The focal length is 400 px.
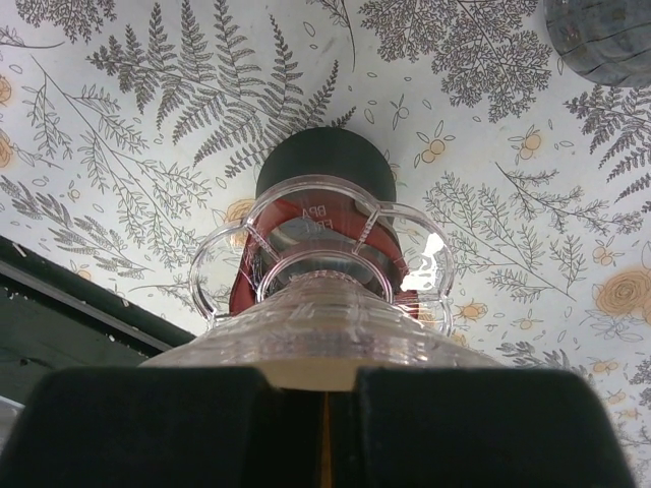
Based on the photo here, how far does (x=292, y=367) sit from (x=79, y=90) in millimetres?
247

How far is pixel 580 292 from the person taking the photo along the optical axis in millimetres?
307

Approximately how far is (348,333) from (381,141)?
0.593 ft

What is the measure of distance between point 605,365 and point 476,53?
0.946ft

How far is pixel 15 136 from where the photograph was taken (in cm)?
25.1

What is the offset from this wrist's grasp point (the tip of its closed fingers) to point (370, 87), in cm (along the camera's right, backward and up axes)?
(2.6, -8.9, 11.5)

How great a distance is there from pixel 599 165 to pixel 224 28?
0.821ft

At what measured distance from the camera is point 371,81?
0.24m

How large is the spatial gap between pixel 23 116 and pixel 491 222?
313mm

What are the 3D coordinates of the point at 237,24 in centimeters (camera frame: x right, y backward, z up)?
(-5.2, -22.2, 12.6)

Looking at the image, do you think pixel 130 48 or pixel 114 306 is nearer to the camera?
pixel 130 48

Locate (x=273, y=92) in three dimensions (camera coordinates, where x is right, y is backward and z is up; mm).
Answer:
(-34, -239, 94)

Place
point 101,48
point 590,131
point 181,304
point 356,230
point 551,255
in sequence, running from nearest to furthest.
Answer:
point 356,230 < point 101,48 < point 590,131 < point 551,255 < point 181,304

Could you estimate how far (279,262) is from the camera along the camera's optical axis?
13.6 cm

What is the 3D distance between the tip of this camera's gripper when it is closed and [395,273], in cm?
2.8

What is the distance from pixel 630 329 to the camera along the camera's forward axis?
1.064ft

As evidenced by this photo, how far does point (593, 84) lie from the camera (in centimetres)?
23.7

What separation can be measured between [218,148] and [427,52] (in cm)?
14.0

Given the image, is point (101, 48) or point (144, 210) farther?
point (144, 210)

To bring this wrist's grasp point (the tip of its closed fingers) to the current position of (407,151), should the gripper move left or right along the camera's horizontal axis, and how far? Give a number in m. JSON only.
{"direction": "right", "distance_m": 0.052}

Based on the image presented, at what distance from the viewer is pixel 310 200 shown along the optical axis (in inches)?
5.80

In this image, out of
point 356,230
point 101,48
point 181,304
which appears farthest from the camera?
point 181,304

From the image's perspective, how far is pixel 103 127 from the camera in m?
0.25

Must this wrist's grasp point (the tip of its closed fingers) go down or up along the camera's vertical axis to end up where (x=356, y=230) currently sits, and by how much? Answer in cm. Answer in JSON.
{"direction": "up", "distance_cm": 2.6}

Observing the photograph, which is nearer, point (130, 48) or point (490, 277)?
point (130, 48)

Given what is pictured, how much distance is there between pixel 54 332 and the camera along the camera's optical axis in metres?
0.32

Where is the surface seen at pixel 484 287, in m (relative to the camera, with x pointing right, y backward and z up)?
(0.119, -0.304, -0.030)
